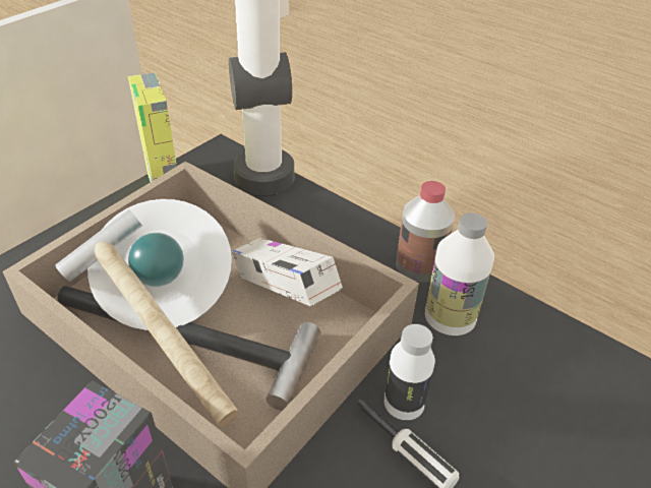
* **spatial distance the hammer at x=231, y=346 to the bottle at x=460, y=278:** 27.5 cm.
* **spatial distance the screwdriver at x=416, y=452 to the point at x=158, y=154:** 54.6 cm.
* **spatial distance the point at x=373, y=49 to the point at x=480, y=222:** 228.5 cm.
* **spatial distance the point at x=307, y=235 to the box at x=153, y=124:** 27.6 cm.
